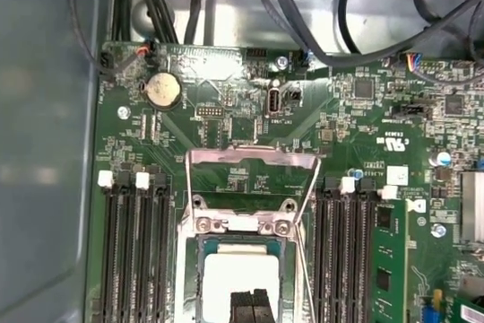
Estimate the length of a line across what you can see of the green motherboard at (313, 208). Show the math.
Real size ≈ 22.4 cm
Endpoints: (91, 205), (460, 211)
Size in pixels = √((460 − 91)² + (211 − 205)²) = 369 px
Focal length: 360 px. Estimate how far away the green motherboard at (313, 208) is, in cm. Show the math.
Distance from the camera = focal length × real size / size in pixels = 360 × 22.4 / 369 = 21.9 cm
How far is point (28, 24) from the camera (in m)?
0.139
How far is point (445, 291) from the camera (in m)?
0.213
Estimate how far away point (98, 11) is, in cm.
21.2
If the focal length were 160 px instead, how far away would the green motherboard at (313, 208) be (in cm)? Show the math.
Distance from the camera = focal length × real size / size in pixels = 160 × 22.4 / 369 = 9.7 cm
